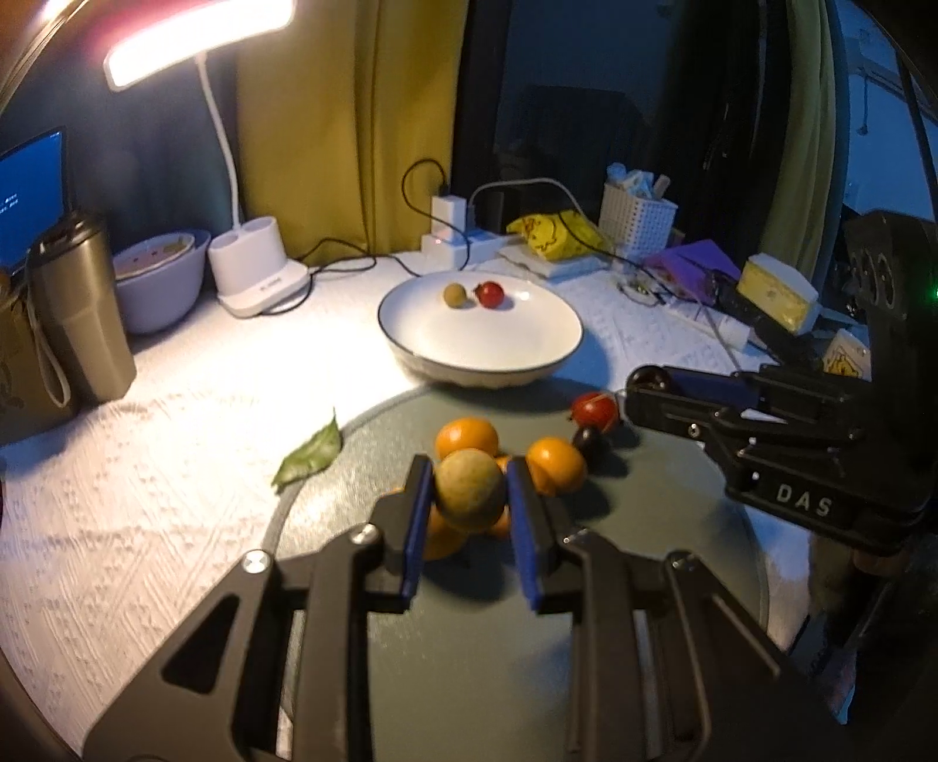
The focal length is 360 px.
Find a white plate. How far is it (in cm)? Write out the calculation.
Location: (513, 345)
Endpoints: (379, 324), (583, 336)
Size in the image = √((583 - 379)² + (336 - 324)²) = 204 px
Physical size ≈ 17.1 cm
Depth = focal length × physical size / size in the image = 360 × 17.1 / 204 = 30.2 cm
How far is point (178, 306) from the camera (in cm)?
28.7
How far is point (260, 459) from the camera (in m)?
0.202
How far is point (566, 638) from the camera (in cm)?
13.8
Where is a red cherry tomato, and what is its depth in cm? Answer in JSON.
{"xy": [490, 295], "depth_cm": 35.0}
